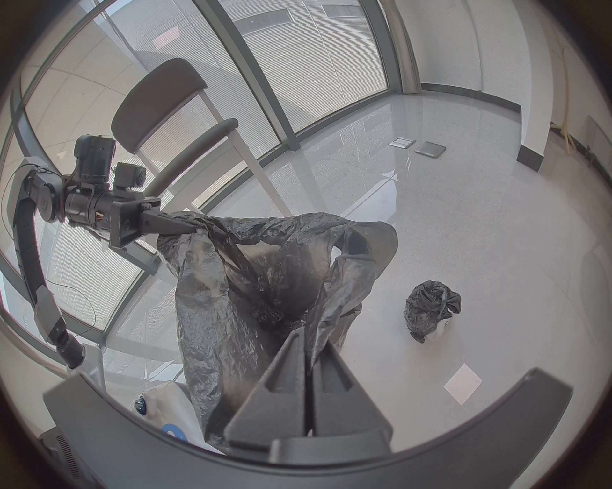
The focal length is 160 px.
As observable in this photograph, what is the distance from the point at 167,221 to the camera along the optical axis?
0.547ft

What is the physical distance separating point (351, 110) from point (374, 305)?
163.9 cm

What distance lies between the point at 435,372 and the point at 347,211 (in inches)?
22.01

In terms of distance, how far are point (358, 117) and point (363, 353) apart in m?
1.552

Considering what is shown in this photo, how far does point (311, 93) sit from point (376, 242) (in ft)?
5.135

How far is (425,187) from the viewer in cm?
51.6

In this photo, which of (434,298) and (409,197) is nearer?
(434,298)

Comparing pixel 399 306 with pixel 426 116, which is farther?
pixel 426 116

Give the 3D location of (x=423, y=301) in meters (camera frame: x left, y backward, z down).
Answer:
(-0.206, -0.242, 0.099)

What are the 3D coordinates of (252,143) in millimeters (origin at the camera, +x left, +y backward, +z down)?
(402, -1090, -766)

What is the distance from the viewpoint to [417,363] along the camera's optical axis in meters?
0.274

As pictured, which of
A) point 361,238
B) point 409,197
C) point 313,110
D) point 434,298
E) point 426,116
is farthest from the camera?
point 313,110

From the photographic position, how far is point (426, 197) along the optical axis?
493 mm

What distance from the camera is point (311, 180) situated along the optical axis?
816mm

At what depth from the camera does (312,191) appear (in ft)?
2.497

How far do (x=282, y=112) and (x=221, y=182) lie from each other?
2.207 feet

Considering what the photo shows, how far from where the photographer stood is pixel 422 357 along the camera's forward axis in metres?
0.275

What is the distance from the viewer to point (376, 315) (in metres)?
0.376

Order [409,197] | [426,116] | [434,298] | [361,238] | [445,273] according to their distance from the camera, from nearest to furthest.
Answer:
1. [361,238]
2. [434,298]
3. [445,273]
4. [409,197]
5. [426,116]

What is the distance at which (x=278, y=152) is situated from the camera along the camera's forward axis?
3.780 feet

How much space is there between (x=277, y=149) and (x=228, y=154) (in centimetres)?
97.3

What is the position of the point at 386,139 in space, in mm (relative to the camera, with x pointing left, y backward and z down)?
(-466, -791, -605)
